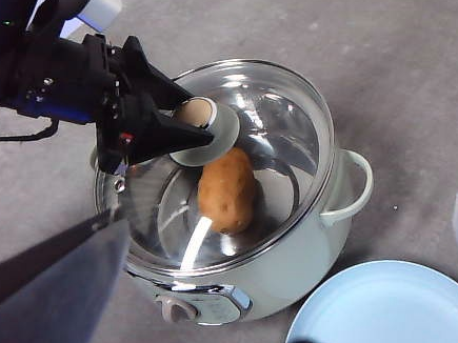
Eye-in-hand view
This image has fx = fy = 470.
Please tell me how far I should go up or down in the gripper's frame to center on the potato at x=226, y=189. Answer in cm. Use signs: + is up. -15.6
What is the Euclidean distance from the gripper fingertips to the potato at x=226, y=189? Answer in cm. 34.5
